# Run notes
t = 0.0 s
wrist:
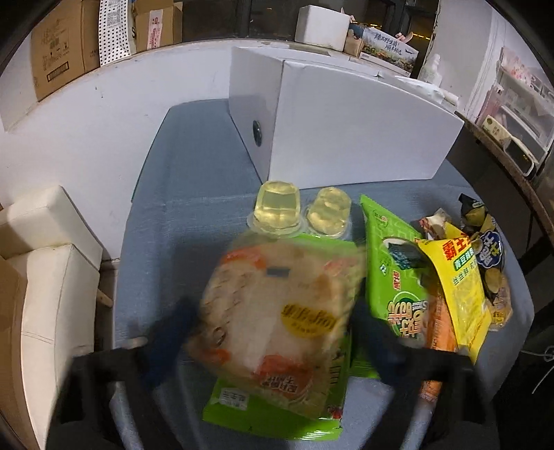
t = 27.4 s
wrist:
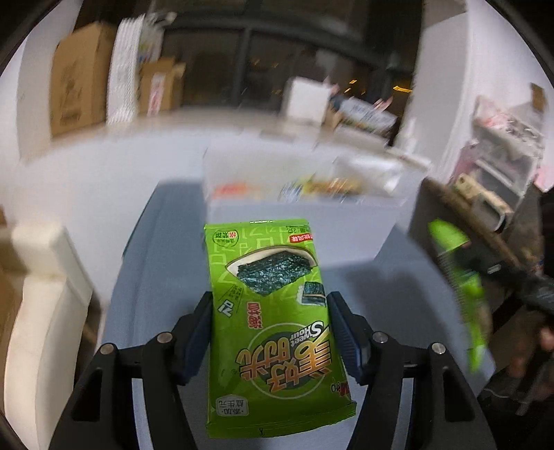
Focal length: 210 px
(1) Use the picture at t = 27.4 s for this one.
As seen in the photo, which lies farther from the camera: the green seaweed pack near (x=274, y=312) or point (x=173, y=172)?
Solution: point (x=173, y=172)
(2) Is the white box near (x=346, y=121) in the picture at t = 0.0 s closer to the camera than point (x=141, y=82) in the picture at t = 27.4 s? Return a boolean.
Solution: True
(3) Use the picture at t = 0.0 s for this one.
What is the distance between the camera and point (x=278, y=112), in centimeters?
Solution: 12.9
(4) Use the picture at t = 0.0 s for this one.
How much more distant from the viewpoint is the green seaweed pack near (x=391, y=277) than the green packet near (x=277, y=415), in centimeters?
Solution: 5.4
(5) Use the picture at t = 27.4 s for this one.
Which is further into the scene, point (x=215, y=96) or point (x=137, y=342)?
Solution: point (x=215, y=96)
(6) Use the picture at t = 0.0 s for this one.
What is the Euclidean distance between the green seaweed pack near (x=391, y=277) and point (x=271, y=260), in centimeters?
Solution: 9.0
